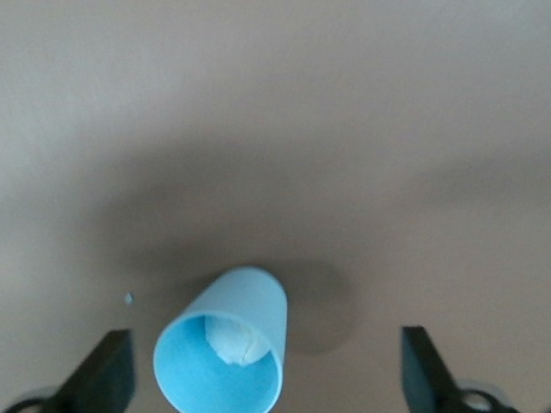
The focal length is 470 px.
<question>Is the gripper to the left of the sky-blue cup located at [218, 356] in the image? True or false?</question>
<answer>False.</answer>
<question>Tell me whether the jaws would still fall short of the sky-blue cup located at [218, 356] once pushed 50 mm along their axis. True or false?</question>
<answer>True.</answer>
